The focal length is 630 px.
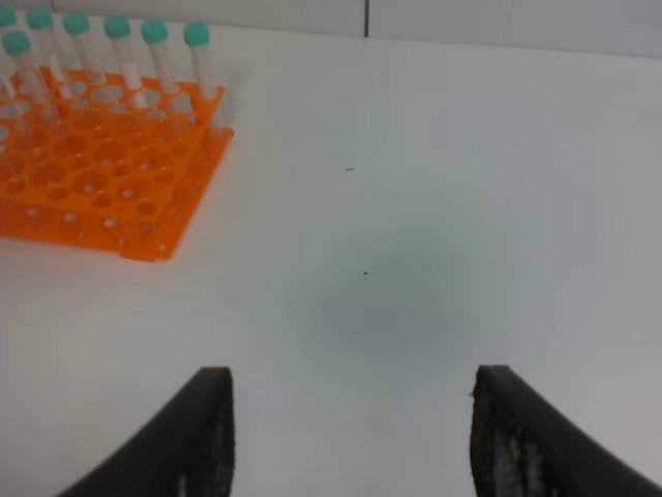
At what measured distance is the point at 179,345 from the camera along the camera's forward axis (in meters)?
0.453

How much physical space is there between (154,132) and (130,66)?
5.9 cm

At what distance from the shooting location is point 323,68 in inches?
26.55

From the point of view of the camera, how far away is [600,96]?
2.126ft

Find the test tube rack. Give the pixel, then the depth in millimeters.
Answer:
[98,186], 492 millimeters

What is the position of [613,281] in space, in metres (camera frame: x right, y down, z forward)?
(0.218, 0.025, 0.495)

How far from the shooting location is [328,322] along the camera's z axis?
0.467 metres

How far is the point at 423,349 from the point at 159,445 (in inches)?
14.91

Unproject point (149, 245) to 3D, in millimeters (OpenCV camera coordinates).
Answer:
(-146, -3, 501)

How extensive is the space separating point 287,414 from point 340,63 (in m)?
0.407

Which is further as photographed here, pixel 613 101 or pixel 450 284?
pixel 613 101

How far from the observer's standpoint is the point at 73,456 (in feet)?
1.314

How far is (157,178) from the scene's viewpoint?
495mm

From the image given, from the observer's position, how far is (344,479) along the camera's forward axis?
1.289ft

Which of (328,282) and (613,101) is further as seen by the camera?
(613,101)

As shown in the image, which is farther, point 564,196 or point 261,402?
point 564,196

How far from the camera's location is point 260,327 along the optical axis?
46.3 centimetres

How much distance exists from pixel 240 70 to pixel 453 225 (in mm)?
295
